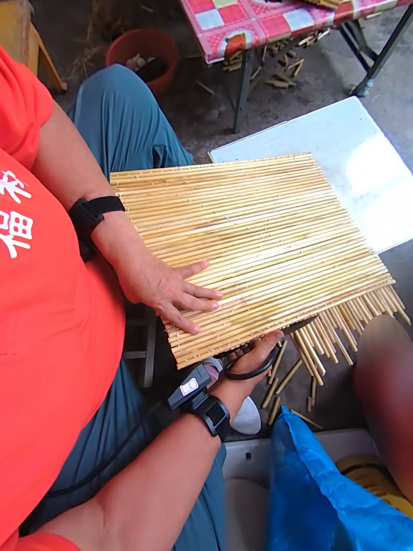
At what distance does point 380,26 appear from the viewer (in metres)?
1.004

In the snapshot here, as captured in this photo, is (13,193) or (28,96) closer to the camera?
(13,193)

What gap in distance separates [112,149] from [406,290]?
3.048 ft

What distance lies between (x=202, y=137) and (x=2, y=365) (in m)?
0.944

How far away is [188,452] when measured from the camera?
0.258 m

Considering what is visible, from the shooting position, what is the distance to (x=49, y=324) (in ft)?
0.582

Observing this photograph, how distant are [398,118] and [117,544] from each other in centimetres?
138.8

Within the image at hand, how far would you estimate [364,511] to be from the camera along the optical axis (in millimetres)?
307

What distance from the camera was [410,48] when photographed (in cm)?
97.0

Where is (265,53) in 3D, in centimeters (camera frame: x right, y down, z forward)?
(25.7, -96.8, 96.2)

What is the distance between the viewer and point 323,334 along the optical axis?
0.412 metres

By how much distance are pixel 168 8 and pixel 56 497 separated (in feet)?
5.609

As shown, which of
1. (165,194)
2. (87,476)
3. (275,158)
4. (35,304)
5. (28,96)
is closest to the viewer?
(35,304)

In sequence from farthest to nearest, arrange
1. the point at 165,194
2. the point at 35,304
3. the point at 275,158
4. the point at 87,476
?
the point at 275,158 → the point at 165,194 → the point at 87,476 → the point at 35,304

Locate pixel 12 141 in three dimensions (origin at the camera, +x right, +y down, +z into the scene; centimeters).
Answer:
(-18.4, -12.7, 21.0)

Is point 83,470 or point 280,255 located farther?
point 280,255

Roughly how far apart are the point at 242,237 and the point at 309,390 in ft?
1.784

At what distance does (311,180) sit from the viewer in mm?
518

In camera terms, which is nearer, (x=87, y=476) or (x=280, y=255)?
(x=87, y=476)

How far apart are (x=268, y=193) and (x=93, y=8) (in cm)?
135.8

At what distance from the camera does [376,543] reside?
0.269 m

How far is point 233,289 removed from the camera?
1.267ft

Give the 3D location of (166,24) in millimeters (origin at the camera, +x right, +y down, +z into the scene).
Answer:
(-184, -1169, 1028)
